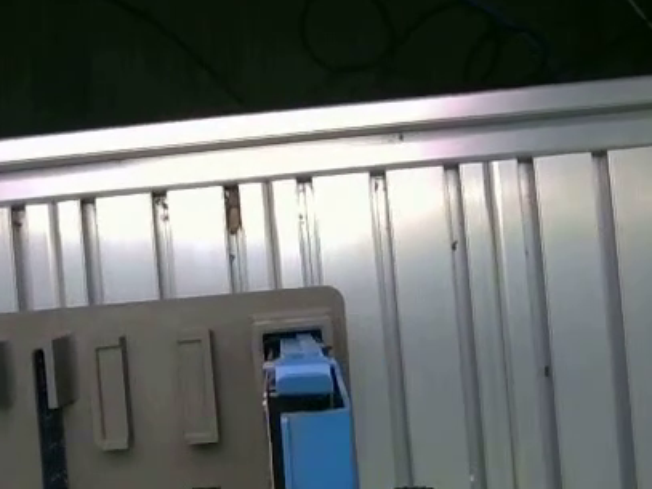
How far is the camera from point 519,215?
0.35 m

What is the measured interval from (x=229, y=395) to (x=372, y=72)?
964mm

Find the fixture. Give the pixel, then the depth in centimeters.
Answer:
(146, 392), 32.9 centimeters

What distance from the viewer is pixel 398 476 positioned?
342mm

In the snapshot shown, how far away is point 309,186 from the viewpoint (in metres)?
0.35

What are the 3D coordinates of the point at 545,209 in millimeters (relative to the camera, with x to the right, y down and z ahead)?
(117, -19, 354)

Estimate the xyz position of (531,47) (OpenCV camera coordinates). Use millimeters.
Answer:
(373, -360, 1214)

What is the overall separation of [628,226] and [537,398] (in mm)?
104

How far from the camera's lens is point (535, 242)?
35.5 cm

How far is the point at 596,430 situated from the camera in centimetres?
34.9

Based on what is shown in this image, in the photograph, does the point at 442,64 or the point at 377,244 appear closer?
the point at 377,244

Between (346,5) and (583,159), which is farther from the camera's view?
(346,5)

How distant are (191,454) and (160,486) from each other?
2.4 centimetres

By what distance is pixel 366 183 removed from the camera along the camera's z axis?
0.35 meters

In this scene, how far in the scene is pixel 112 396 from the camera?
1.053 ft

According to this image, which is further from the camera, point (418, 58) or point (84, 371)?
point (418, 58)

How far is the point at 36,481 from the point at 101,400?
0.201 feet

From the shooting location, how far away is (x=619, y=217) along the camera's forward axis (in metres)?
0.35
